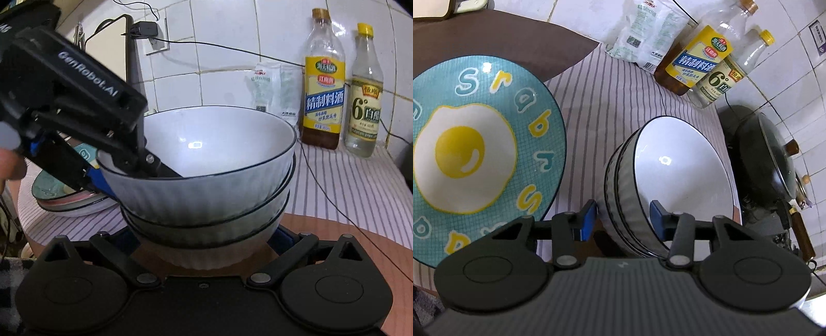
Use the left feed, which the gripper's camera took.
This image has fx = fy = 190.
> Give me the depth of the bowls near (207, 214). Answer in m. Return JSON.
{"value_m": 0.066}
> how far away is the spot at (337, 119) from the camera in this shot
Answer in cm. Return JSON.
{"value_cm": 26.0}
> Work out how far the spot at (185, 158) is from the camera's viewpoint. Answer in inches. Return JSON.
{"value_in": 5.8}
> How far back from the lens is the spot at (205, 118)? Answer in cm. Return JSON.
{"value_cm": 14.2}
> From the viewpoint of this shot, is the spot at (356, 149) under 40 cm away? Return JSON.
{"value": true}
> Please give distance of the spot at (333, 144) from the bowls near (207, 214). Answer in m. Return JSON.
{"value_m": 0.333}
